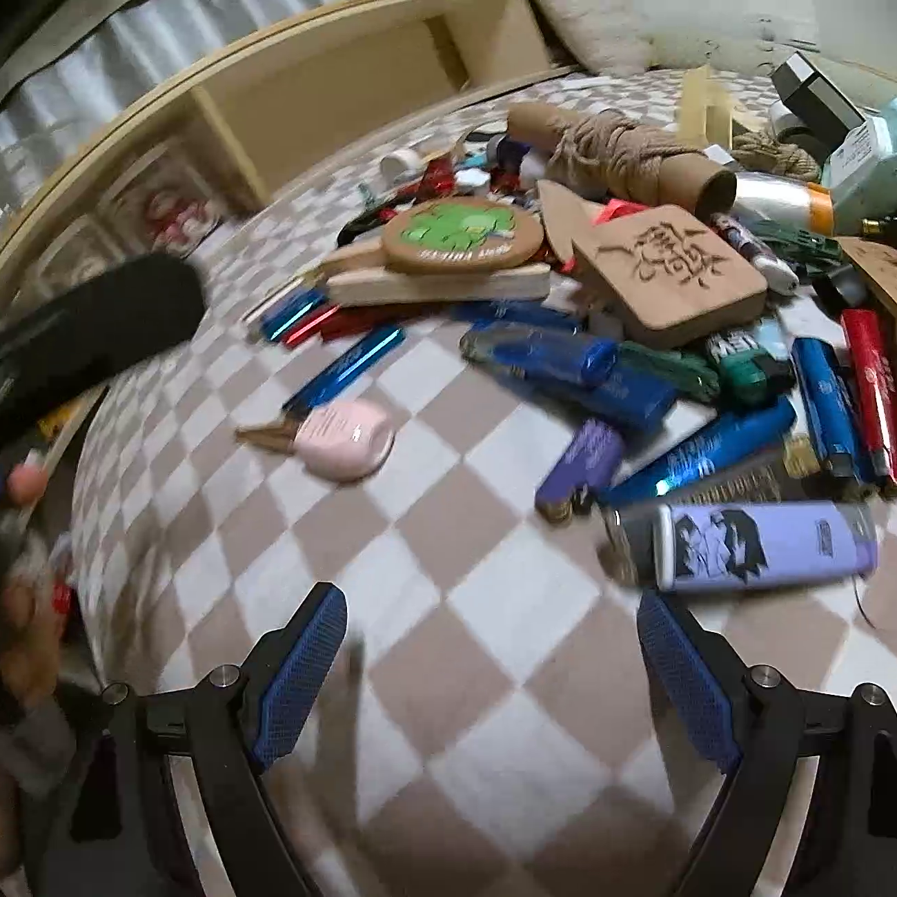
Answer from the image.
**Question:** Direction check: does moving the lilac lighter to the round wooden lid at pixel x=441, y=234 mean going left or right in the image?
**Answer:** left

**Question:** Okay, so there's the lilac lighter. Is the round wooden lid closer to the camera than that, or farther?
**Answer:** farther

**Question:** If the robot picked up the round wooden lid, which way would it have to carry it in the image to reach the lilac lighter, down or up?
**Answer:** down

